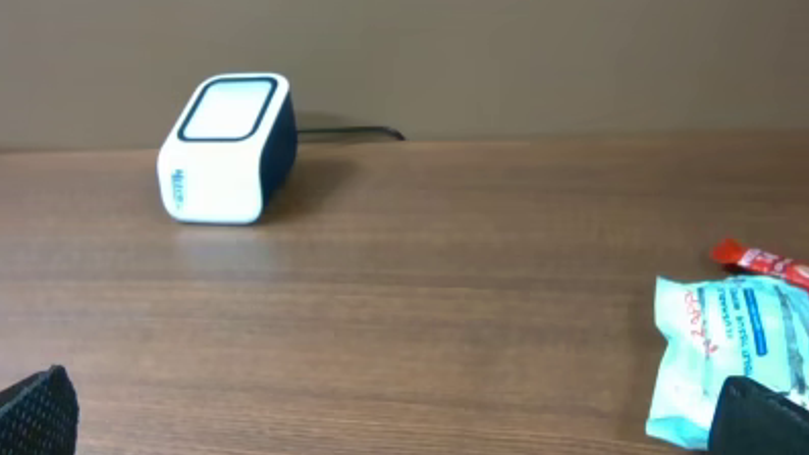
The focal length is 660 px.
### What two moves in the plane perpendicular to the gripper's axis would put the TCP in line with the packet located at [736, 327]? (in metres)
0.172 right / 0.142 down

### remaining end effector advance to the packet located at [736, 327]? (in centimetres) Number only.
19.7

